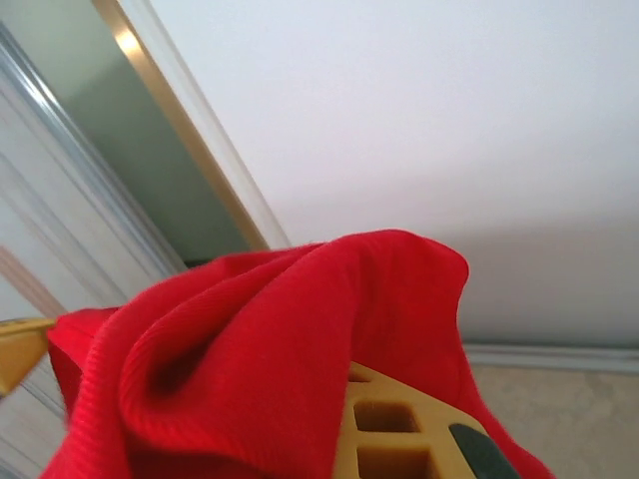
Of the pair point (355, 93) and point (583, 39), the one farther out is point (355, 93).
The Euclidean distance from point (591, 182) to point (583, 39) measures 19 cm.
From the viewpoint of this photo, point (280, 198) is 79 cm away.
The z-distance from the camera to point (591, 182) is 52 cm.
The segment joining point (473, 327) and point (478, 194) has a length of 31 cm.
